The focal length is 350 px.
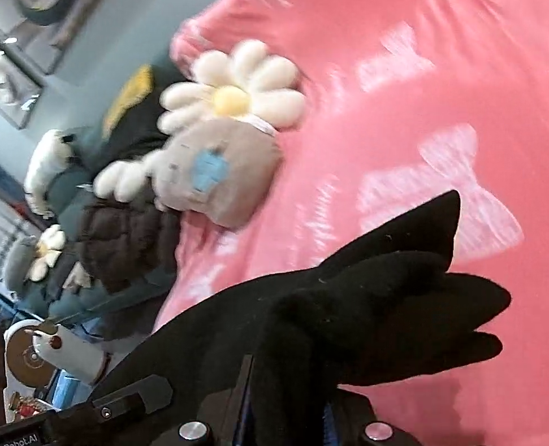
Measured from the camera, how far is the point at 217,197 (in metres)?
0.891

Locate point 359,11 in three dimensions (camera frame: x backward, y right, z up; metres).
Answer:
(-0.960, 0.261, 0.698)

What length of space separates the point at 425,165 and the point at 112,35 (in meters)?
1.611

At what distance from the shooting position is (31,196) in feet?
7.214

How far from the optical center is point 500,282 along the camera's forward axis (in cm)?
32.0

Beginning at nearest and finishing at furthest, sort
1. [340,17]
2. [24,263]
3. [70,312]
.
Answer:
[340,17] < [70,312] < [24,263]

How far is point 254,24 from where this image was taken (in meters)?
1.153

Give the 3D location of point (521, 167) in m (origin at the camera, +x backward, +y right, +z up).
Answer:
(-0.402, 0.345, 0.093)

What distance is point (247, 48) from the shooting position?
1158 millimetres

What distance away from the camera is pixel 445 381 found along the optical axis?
296 mm

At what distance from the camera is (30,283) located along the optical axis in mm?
2155

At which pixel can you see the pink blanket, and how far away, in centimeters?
(542, 162), 38.6 centimeters

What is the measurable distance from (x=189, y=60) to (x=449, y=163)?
115.2cm

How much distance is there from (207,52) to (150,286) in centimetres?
93.9

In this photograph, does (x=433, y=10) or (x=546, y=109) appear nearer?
(x=546, y=109)

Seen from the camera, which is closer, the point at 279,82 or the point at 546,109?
the point at 546,109

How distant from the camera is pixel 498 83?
1.858ft

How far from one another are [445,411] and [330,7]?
1.173 meters
